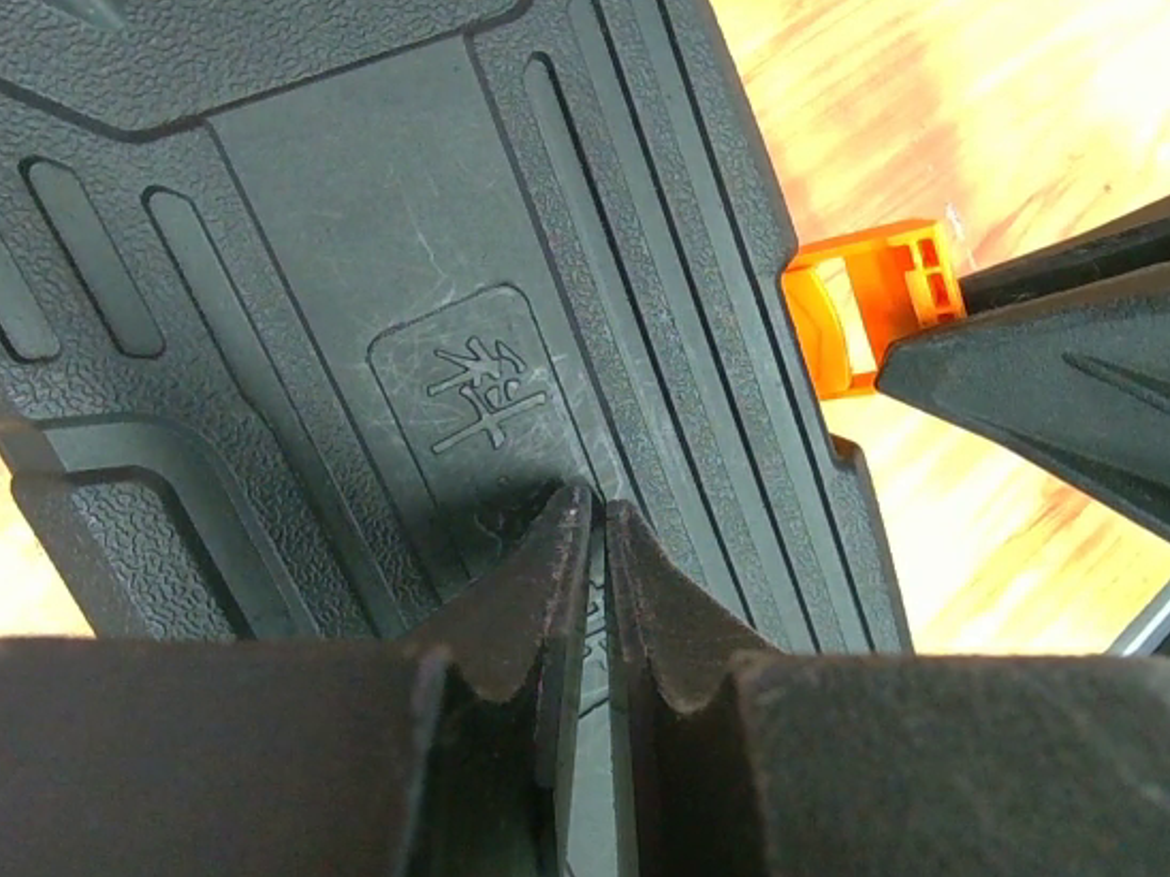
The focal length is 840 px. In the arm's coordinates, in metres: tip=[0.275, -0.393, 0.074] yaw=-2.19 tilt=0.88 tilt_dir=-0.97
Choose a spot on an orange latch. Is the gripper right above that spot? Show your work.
Orange latch: at (906, 291)
Spot straight below the gripper: (589, 509)
Error right in the image ≈ 0.072 m
Error up in the image ≈ 0.043 m
Image right, in the arm's axes = (cos(yaw), sin(yaw)) = (cos(-2.19), sin(-2.19)) = (-0.580, -0.814)
Image up, in the arm's axes = (-sin(yaw), cos(yaw)) = (0.814, -0.580)
Move = error right × image right + error up × image up = 0.072 × (-0.580, -0.814) + 0.043 × (0.814, -0.580) = (-0.007, -0.084) m
New position = tip + move = (0.275, -0.393) + (-0.007, -0.084) = (0.268, -0.477) m
Length of the move = √((-0.007)² + (-0.084)²) = 0.084 m
Lined up (within 0.02 m)? 0.084 ≥ 0.02, so no
